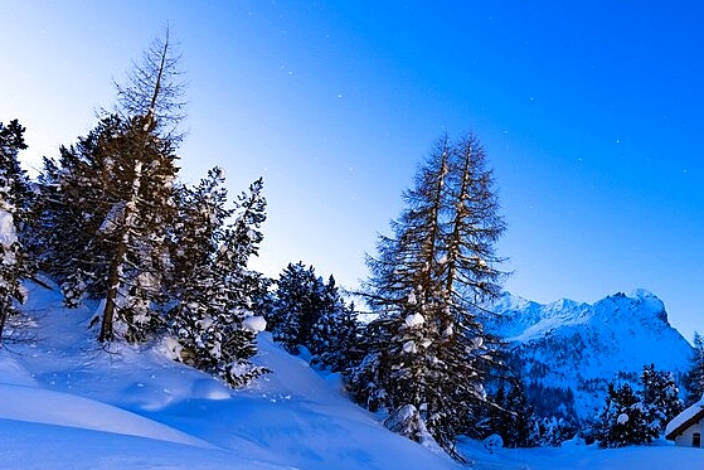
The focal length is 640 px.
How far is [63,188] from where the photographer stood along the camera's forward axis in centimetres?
2652

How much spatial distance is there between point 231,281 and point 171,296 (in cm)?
228

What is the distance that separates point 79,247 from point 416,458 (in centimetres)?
1435

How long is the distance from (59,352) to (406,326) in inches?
425

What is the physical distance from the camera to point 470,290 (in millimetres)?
24971

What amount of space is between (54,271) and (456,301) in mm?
16052

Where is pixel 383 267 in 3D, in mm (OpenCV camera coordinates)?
(1363, 1297, 26231)

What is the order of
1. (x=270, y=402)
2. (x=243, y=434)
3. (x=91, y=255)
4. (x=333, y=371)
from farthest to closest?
(x=333, y=371) > (x=91, y=255) > (x=270, y=402) > (x=243, y=434)

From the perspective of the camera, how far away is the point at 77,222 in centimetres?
2626

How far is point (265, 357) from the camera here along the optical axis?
29.6 metres

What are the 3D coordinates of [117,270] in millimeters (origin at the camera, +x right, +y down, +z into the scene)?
(-7520, 1073, 22771)

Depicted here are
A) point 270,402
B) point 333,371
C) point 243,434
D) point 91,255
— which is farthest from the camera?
point 333,371

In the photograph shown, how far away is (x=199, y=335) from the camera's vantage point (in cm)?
2462

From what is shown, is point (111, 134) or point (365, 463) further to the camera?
point (111, 134)

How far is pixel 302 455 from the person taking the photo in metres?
16.1

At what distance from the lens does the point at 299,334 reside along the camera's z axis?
50697mm

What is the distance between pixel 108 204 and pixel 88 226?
1258mm

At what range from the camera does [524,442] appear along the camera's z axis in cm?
5929

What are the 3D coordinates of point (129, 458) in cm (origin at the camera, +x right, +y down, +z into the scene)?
(-132, 135, 434)

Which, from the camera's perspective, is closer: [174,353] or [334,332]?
[174,353]

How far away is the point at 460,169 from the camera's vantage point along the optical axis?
2517cm

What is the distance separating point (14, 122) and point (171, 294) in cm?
1919

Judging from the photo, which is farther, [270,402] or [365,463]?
[270,402]
